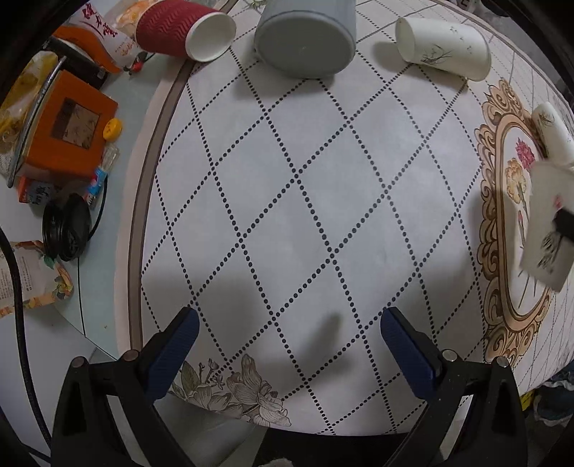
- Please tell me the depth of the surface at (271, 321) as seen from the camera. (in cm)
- About 15.6cm from the camera.
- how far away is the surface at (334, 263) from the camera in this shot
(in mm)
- Estimated at 151mm.
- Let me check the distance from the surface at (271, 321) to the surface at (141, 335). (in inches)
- Looks like 5.7in.
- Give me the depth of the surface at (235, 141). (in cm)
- Estimated at 16.0cm.
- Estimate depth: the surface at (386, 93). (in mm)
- Its depth is about 145mm.
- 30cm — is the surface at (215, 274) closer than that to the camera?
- Yes
